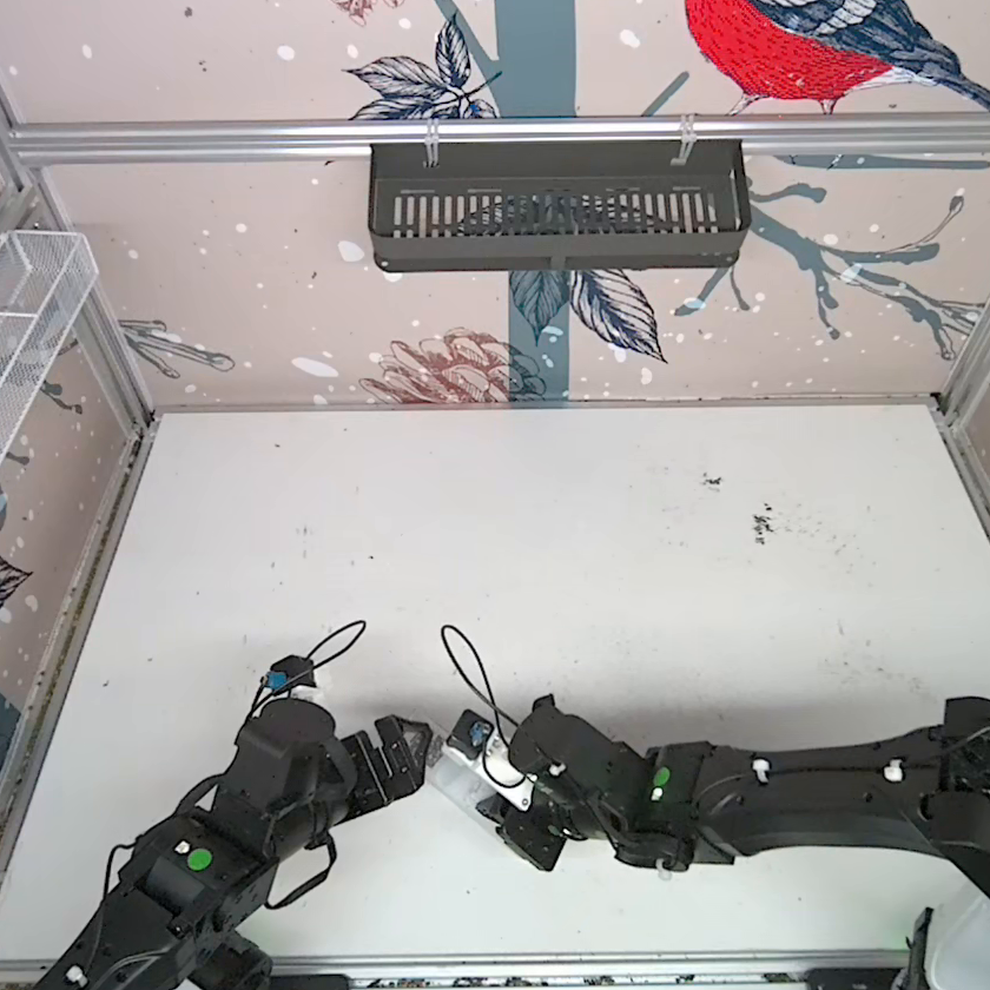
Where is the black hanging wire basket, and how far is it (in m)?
(430, 204), 0.979 m
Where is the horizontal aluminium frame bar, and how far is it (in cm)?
(939, 137), 94.4 cm
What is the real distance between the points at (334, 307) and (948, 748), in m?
0.927
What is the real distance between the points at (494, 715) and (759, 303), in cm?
72.1
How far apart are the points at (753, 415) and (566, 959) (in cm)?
78.5
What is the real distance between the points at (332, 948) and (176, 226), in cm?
84.4
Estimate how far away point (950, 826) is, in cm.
45.1
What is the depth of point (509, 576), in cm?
105.8
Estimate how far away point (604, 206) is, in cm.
109.4
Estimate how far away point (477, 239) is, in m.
1.093
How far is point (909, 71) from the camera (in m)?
0.933
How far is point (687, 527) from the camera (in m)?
1.105
